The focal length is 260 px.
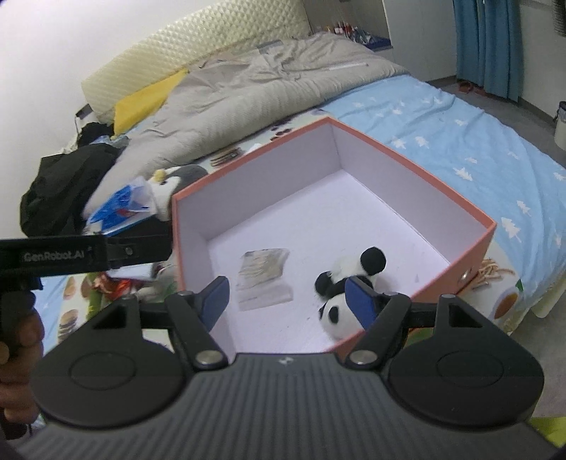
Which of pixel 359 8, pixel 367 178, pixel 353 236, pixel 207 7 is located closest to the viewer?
pixel 353 236

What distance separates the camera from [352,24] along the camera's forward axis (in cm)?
161.4

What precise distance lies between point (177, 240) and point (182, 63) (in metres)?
1.82

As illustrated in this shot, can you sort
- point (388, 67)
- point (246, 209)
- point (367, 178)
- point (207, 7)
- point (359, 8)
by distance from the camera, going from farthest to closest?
1. point (359, 8)
2. point (207, 7)
3. point (388, 67)
4. point (246, 209)
5. point (367, 178)

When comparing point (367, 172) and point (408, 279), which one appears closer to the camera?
point (408, 279)

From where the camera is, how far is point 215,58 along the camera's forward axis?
5.278ft

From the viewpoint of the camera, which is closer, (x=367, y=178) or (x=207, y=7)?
(x=367, y=178)

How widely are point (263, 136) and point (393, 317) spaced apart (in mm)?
697

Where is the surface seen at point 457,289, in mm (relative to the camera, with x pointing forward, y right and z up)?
(237, 187, -78)

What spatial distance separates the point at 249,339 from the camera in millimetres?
323

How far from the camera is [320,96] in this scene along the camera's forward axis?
2.386 ft

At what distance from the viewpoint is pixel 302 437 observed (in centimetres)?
3.3

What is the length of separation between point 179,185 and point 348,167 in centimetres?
32.8

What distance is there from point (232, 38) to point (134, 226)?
171.2 cm

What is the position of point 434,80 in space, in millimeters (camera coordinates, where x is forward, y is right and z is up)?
(1710, 1217, 1145)

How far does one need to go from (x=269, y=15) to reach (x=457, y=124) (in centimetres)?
166.9

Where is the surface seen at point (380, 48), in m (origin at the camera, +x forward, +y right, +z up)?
(1.454, 0.645, 1.179)

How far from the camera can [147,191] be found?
45.7cm

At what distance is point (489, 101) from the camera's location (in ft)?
4.80

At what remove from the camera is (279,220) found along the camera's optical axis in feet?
1.53

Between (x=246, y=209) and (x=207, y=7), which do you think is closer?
(x=246, y=209)

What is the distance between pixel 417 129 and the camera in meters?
0.53
